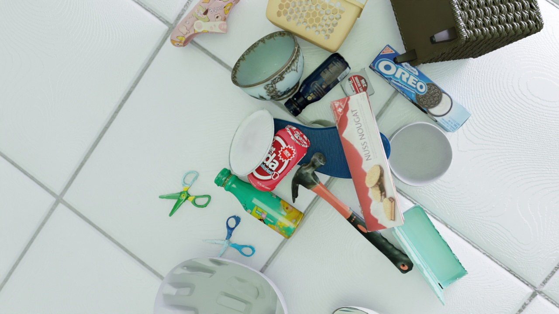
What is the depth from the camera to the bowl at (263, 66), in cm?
84.8
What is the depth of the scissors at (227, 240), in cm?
93.3
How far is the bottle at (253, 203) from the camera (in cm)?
89.0
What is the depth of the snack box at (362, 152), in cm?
79.4
